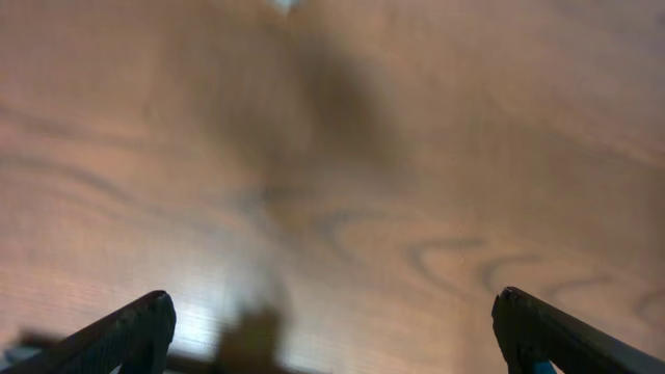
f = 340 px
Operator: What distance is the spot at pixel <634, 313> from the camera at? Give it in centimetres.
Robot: 44.5 cm
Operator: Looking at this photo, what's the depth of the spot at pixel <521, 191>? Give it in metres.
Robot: 0.437 m
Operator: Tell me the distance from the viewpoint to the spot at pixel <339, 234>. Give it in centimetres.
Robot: 37.8 cm
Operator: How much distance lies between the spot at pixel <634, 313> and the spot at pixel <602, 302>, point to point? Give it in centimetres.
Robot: 5.2 cm
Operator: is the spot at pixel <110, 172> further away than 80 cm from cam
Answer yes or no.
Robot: No
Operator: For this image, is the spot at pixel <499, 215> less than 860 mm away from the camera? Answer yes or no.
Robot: Yes
